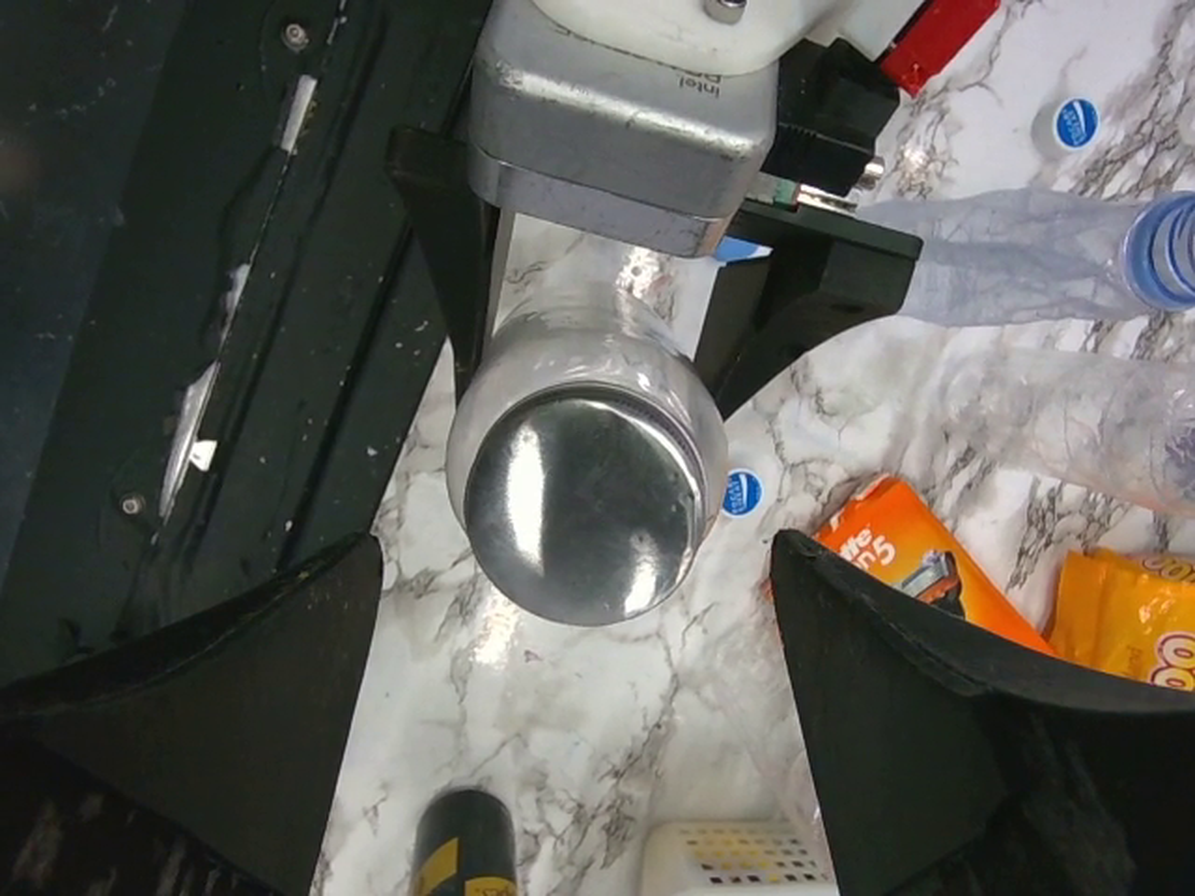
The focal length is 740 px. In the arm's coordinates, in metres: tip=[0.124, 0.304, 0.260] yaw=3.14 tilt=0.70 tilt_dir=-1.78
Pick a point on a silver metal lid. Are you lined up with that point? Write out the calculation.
Silver metal lid: at (583, 493)
Where the gripper would land if it went straight down: (566, 535)
Offset right in the image ≈ 0.003 m
Offset up in the image ≈ 0.009 m
Image right, in the arm's axes = (cos(yaw), sin(yaw)) = (cos(3.14), sin(3.14)) = (-1.000, 0.002)
Image up, in the arm's axes = (-sin(yaw), cos(yaw)) = (-0.002, -1.000)
Move = offset right * image right + offset up * image up = 0.003 * (-1.000, 0.002) + 0.009 * (-0.002, -1.000) = (-0.003, -0.009) m
Goal = tip + move = (0.124, 0.304) + (-0.003, -0.009) = (0.121, 0.295) m
Distance to move = sqrt((-0.003)^2 + (-0.009)^2) = 0.009 m
Lined up (within 0.02 m)? 0.009 < 0.02, so yes
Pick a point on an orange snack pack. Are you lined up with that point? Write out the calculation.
Orange snack pack: at (885, 531)
Where the gripper would land if it went straight down: (566, 535)
Offset right in the image ≈ 0.207 m
Offset up in the image ≈ -0.078 m
Image right, in the arm's axes = (cos(yaw), sin(yaw)) = (cos(3.14), sin(3.14)) = (-1.000, 0.002)
Image up, in the arm's axes = (-sin(yaw), cos(yaw)) = (-0.002, -1.000)
Move = offset right * image right + offset up * image up = 0.207 * (-1.000, 0.002) + (-0.078) * (-0.002, -1.000) = (-0.207, 0.078) m
Goal = tip + move = (0.124, 0.304) + (-0.207, 0.078) = (-0.083, 0.382) m
Distance to move = sqrt((-0.207)^2 + 0.078^2) = 0.221 m
Lined up (within 0.02 m)? 0.221 >= 0.02, so no
